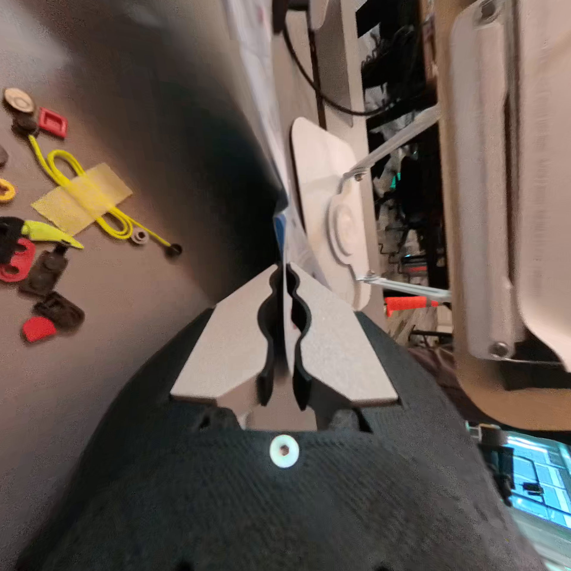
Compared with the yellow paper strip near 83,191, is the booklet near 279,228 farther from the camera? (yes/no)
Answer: yes
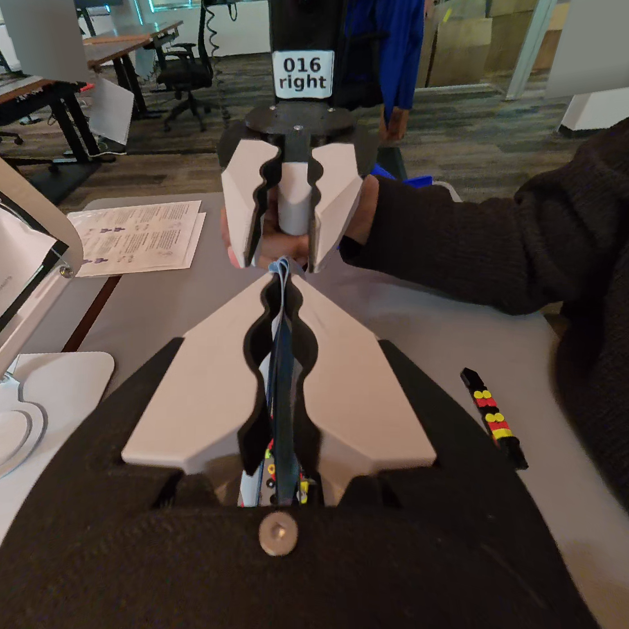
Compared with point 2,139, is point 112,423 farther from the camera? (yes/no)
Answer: no
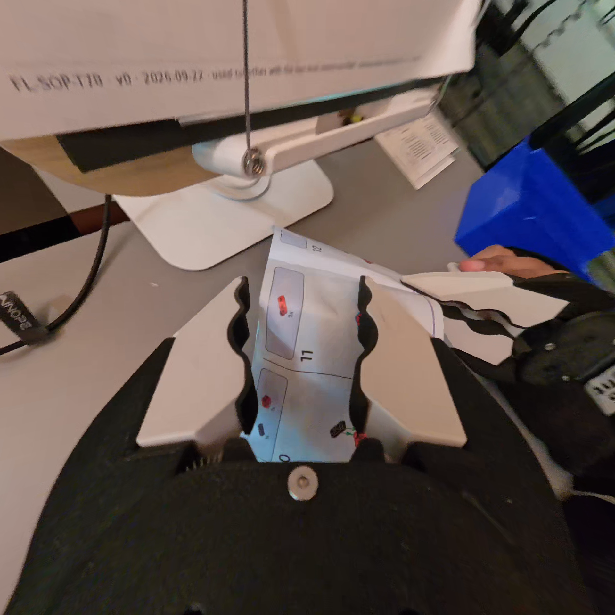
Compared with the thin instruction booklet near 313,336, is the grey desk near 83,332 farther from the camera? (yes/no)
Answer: yes
